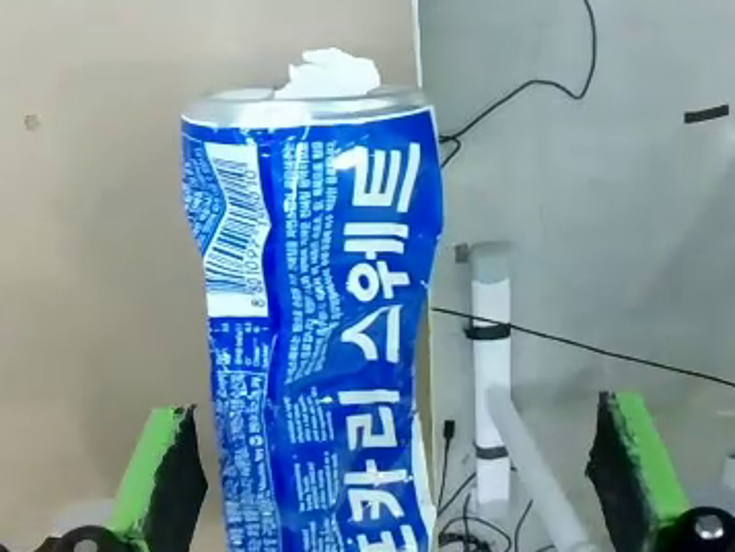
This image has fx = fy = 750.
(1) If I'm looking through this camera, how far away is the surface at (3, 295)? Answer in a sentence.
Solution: That's 0.179 m.
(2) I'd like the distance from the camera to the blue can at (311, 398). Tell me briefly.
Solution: Looks like 0.150 m.
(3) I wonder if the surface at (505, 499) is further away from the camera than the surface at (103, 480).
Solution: Yes.
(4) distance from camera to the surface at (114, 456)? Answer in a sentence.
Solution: It's roughly 0.198 m from the lens.
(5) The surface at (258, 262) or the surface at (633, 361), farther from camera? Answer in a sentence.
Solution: The surface at (633, 361), it's more distant.
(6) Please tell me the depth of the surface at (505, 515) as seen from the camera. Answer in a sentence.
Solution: It's 1.305 m away.
